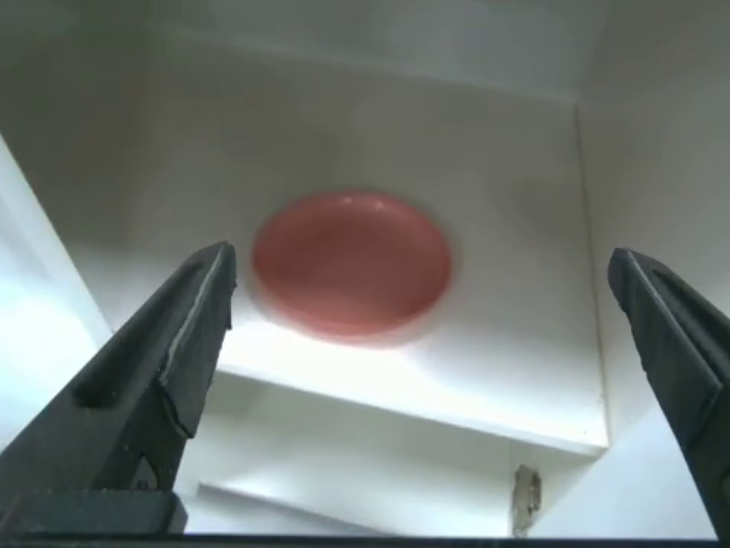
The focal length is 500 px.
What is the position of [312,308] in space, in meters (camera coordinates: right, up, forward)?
(-0.044, -0.029, 0.425)

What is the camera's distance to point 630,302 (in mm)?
113

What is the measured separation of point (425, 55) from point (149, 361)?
61.4 cm

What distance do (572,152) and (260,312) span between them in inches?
16.39

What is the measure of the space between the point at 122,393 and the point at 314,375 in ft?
1.015

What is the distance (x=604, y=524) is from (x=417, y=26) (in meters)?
0.545

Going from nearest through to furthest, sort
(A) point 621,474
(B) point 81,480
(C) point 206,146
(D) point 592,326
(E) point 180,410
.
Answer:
(B) point 81,480 < (E) point 180,410 < (A) point 621,474 < (D) point 592,326 < (C) point 206,146

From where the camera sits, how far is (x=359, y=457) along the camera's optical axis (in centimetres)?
60.8

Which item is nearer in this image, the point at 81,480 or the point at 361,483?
the point at 81,480

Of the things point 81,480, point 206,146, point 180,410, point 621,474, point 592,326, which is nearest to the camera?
point 81,480

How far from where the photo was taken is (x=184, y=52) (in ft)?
2.160

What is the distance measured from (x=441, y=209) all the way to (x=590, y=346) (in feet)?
0.678

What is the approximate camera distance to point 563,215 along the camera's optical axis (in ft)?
1.738

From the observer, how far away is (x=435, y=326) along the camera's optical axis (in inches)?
16.75

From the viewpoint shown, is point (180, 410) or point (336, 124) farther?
point (336, 124)

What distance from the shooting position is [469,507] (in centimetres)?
57.0

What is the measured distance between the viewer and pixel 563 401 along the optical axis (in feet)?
1.230

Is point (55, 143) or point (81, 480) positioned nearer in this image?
point (81, 480)

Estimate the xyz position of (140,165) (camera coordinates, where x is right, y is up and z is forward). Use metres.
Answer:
(-0.233, 0.114, 0.530)

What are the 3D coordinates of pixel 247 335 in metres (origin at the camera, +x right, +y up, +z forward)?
(-0.095, -0.050, 0.410)

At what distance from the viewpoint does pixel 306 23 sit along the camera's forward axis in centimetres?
61.5

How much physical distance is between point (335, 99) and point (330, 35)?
0.263ft

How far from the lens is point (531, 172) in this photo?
1.882 ft
